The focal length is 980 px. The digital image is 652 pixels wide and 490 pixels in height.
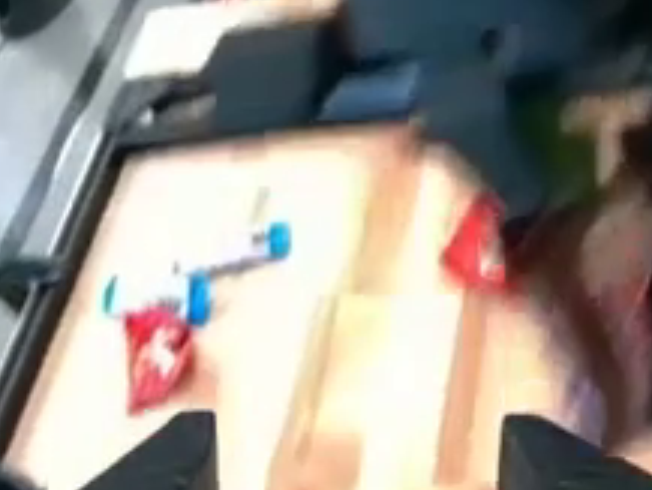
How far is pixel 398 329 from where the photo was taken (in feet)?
2.017

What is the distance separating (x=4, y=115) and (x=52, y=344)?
1985mm

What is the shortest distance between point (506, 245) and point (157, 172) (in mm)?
614

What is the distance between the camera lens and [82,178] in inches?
31.67

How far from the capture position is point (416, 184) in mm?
682

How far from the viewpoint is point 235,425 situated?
61.7cm

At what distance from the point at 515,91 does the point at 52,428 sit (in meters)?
0.554

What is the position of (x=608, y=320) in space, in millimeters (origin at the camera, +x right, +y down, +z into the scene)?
(60, 16, 210)

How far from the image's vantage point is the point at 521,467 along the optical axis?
0.097 m

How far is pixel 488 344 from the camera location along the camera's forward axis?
22.98 inches

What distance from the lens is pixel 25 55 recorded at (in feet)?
8.838

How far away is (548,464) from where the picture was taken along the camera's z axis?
0.092m

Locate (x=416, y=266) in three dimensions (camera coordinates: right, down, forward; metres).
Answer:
(0.058, 0.014, 0.640)

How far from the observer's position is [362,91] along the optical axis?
0.244 m

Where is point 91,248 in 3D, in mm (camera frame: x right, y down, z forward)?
(-189, 3, 773)

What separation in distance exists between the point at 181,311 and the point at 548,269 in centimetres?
49.1

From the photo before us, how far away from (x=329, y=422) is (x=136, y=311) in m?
0.180

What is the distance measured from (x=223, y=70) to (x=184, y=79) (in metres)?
0.604
